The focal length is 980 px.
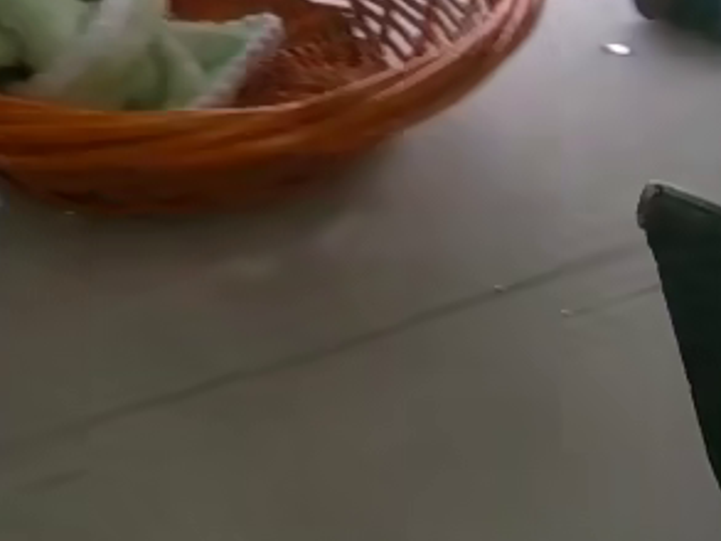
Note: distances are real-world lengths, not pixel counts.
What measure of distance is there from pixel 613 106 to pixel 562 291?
0.465 feet

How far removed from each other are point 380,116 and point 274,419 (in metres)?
0.10

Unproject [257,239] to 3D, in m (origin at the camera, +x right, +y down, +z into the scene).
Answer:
(-0.036, -0.011, 0.336)

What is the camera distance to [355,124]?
0.29 m

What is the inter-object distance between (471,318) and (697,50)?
0.826 ft

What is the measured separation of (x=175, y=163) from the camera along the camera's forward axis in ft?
0.88

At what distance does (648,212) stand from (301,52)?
320 mm

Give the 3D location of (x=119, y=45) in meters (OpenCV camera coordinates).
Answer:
(-0.076, -0.071, 0.294)

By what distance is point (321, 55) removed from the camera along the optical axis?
16.18 inches

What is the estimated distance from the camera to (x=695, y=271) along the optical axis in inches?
3.87

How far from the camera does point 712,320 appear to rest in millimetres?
95

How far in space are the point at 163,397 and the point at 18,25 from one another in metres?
0.13

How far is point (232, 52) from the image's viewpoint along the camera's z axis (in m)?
0.32

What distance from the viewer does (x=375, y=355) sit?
0.29 meters

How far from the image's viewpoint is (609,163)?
39.3cm

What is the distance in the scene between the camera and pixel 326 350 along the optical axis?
0.961ft

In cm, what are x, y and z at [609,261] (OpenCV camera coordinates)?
(8.3, -0.4, 33.9)
